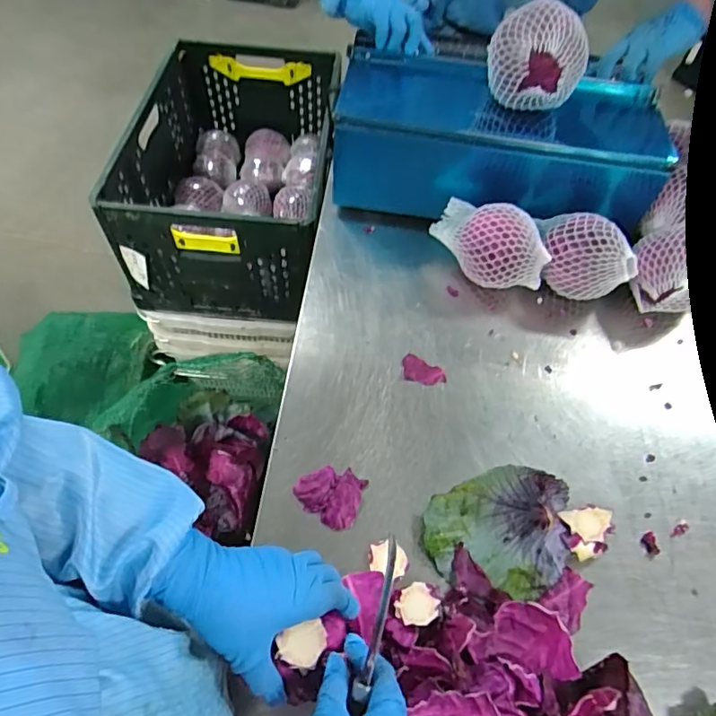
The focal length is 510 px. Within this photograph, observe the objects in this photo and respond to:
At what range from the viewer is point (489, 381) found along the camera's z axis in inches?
27.66

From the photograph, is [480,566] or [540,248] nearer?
[480,566]

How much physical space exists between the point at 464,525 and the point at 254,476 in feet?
1.29

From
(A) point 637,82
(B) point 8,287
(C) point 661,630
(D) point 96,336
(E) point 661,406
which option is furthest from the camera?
(B) point 8,287

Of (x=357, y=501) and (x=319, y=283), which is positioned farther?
(x=319, y=283)

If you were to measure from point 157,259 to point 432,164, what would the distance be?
21.76 inches

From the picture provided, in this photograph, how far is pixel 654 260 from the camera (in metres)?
0.74

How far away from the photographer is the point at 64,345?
1.24 m

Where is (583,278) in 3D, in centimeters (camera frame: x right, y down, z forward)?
(32.5, -11.4, 73.2)

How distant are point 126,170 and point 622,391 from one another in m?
0.99

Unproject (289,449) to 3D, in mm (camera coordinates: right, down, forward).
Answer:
(-85, 113, 629)

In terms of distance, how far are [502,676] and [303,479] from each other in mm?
279

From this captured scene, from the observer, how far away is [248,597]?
401 millimetres

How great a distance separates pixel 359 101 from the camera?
0.89 meters

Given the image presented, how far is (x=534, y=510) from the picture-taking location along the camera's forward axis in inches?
23.16

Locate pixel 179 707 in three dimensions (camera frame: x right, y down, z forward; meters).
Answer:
(-0.114, 0.223, 0.324)

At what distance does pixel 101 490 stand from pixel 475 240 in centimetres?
57.0

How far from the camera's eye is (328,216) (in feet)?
2.76

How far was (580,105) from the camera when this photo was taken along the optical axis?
83.8 cm

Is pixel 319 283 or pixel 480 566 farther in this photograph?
pixel 319 283

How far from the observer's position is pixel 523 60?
0.68 m

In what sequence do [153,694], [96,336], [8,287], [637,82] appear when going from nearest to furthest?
[153,694], [637,82], [96,336], [8,287]

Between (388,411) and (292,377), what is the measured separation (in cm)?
13.7
